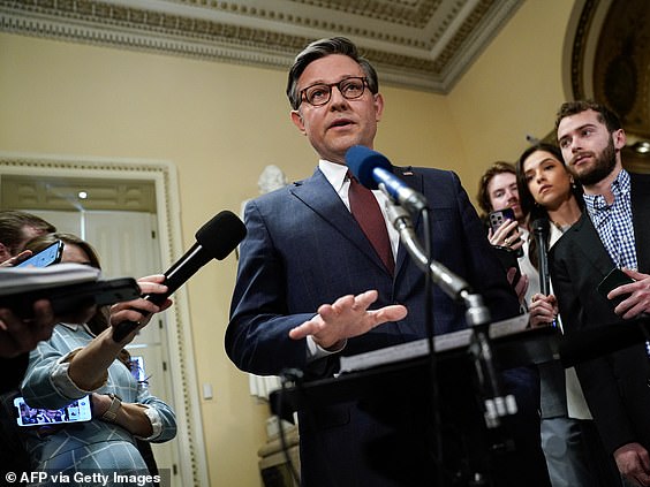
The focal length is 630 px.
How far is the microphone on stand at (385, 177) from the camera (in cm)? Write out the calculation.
Opposite edges: (347, 149), (422, 209)
Physical size ≈ 16.9 cm
Apparent size = sqrt((422 - 347)^2 + (209 - 149)^2) = 96 px
Distance = focal length * physical size / apparent size = 630 * 16.9 / 96 = 110.9 cm
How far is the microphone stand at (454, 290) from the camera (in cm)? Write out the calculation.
Opposite edges: (391, 199), (498, 429)
Physical size ≈ 33.1 cm
Apparent size = sqrt((498 - 391)^2 + (429 - 199)^2) = 254 px
Distance = focal length * physical size / apparent size = 630 * 33.1 / 254 = 82.1 cm
